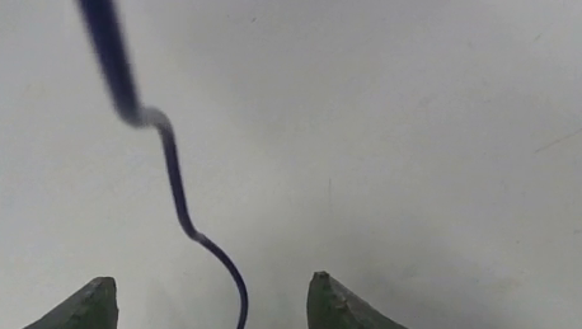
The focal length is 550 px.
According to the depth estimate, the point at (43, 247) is 20.3 cm from the camera.
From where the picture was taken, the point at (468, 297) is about 15.4 cm away.
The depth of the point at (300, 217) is 18.0 cm.
